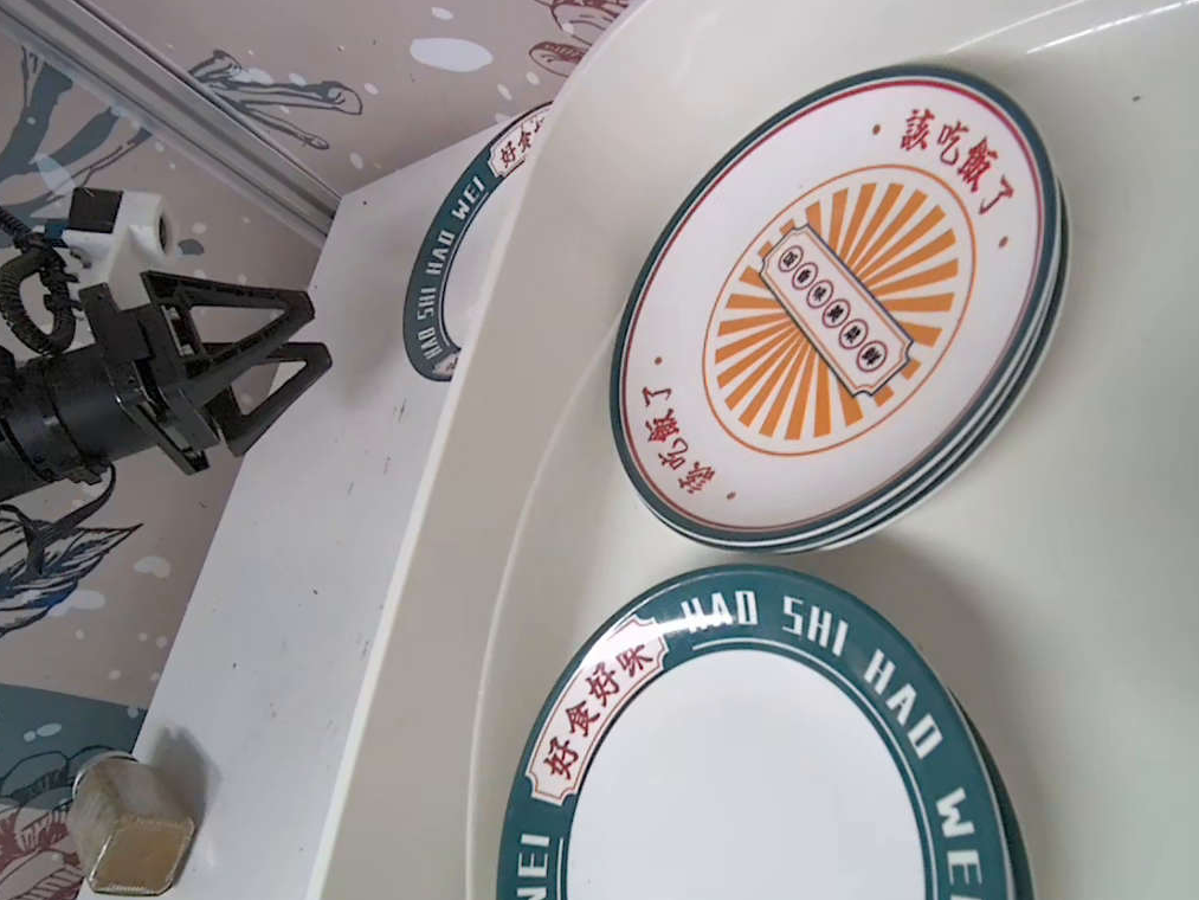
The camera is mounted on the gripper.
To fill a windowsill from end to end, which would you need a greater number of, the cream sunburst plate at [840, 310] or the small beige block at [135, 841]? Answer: the small beige block
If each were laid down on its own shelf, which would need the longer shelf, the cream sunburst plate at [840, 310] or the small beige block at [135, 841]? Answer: the cream sunburst plate
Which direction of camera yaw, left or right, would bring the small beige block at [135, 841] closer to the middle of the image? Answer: left
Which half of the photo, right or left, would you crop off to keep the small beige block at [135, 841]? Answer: right
